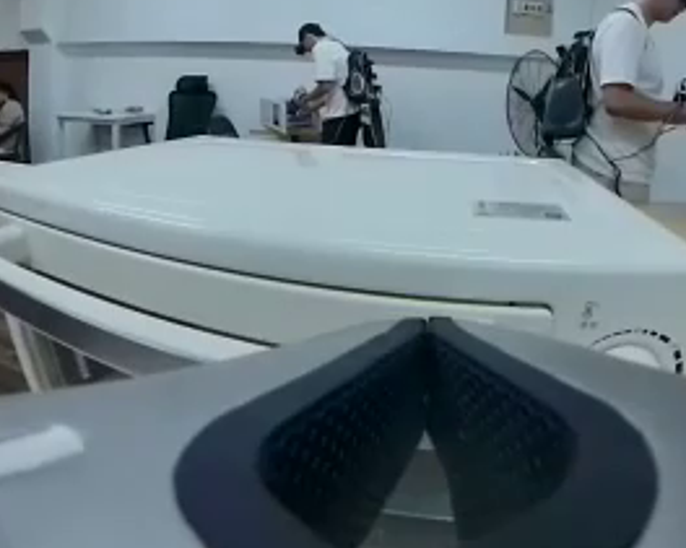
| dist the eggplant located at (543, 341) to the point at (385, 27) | no eggplant visible |
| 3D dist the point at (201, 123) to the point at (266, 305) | 151.2 inches |
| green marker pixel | not in this picture |
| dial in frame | yes |
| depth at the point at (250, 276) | 7.3 inches |
